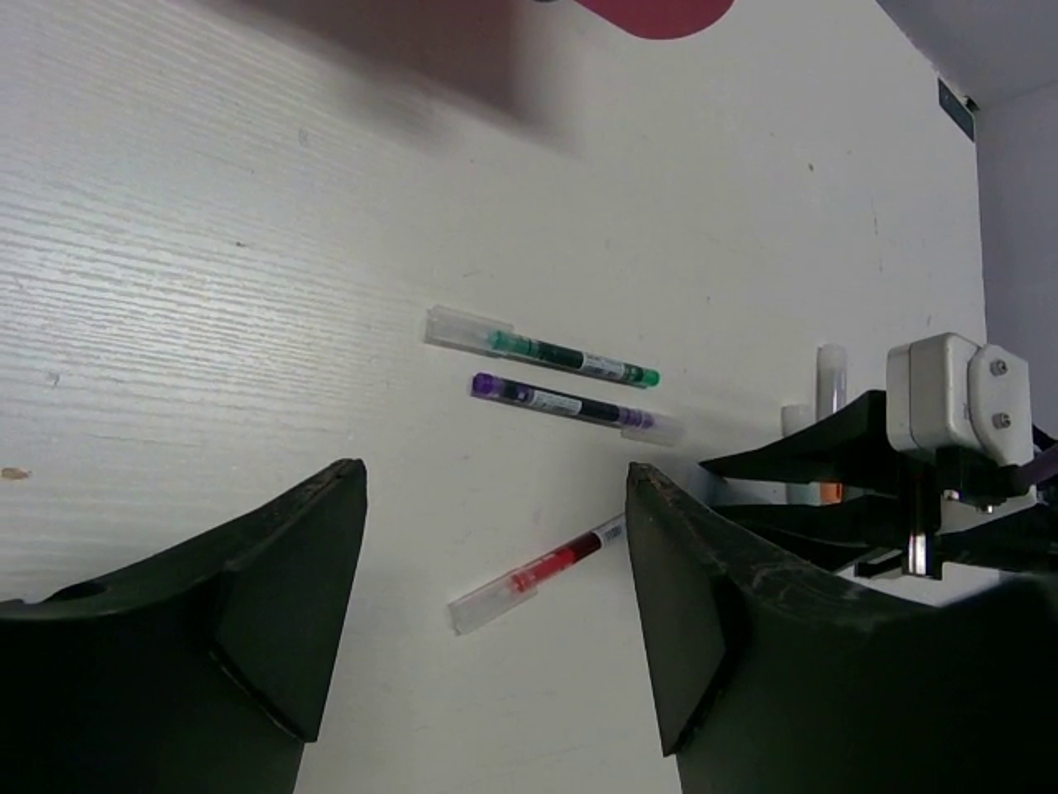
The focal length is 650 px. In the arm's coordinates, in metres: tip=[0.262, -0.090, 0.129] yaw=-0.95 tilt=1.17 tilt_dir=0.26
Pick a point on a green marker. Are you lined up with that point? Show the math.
Green marker: at (450, 330)
Going straight down, the gripper lands at: (300, 485)
Offset right in the image ≈ 0.060 m
Offset up in the image ≈ 0.068 m
Image right, in the arm's axes = (cos(yaw), sin(yaw)) = (cos(-0.95), sin(-0.95)) = (0.582, -0.813)
Image up, in the arm's axes = (-sin(yaw), cos(yaw)) = (0.813, 0.582)
Move = offset right × image right + offset up × image up = 0.060 × (0.582, -0.813) + 0.068 × (0.813, 0.582) = (0.090, -0.009) m
New position = tip + move = (0.262, -0.090) + (0.090, -0.009) = (0.352, -0.099) m
Distance to move = √(0.090² + (-0.009)²) = 0.090 m
Lined up (within 0.02 m)? 0.090 ≥ 0.02, so no
